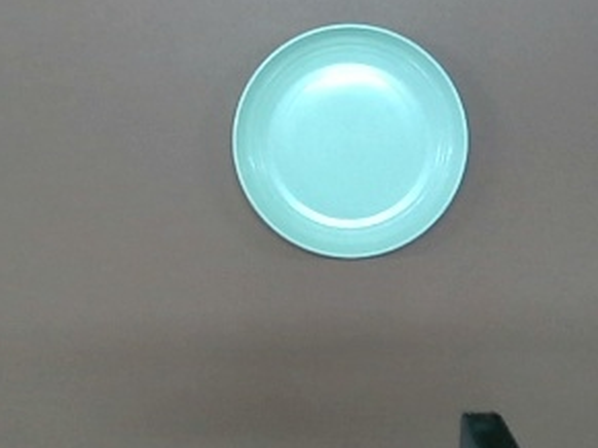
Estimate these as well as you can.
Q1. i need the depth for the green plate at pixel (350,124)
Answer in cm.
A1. 69.0 cm

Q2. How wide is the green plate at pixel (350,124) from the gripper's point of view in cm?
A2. 19.6 cm

